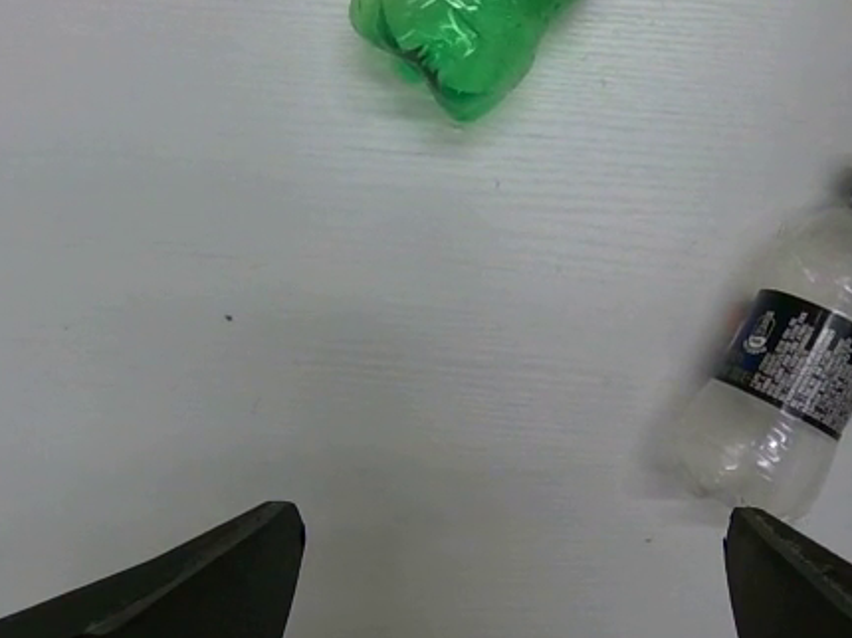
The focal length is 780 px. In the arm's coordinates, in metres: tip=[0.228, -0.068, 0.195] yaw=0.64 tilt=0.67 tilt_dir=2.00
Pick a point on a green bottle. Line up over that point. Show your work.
Green bottle: at (472, 12)
Going straight down, the gripper lands at: (455, 375)
Offset right in the image: about 0.007 m
Offset up in the image: about 0.128 m
Image right, in the arm's axes = (cos(yaw), sin(yaw)) = (cos(0.64), sin(0.64)) = (0.802, 0.597)
Image up, in the arm's axes = (-sin(yaw), cos(yaw)) = (-0.597, 0.802)
Move = offset right * image right + offset up * image up = 0.007 * (0.802, 0.597) + 0.128 * (-0.597, 0.802) = (-0.071, 0.107) m
New position = tip + move = (0.228, -0.068) + (-0.071, 0.107) = (0.157, 0.039) m
Distance to move = sqrt((-0.071)^2 + 0.107^2) = 0.128 m
Lined up before moving (within 0.02 m)? 0.128 >= 0.02, so no
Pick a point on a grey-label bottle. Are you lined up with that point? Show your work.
Grey-label bottle: at (809, 359)
Going straight down, the gripper lands at: (455, 375)
Offset right in the image: about 0.128 m
Offset up in the image: about 0.012 m
Image right, in the arm's axes = (cos(yaw), sin(yaw)) = (cos(0.64), sin(0.64)) = (0.802, 0.597)
Image up, in the arm's axes = (-sin(yaw), cos(yaw)) = (-0.597, 0.802)
Move = offset right * image right + offset up * image up = 0.128 * (0.802, 0.597) + 0.012 * (-0.597, 0.802) = (0.095, 0.086) m
New position = tip + move = (0.228, -0.068) + (0.095, 0.086) = (0.323, 0.018) m
Distance to move = sqrt(0.095^2 + 0.086^2) = 0.128 m
Lined up (within 0.02 m)? 0.128 >= 0.02, so no
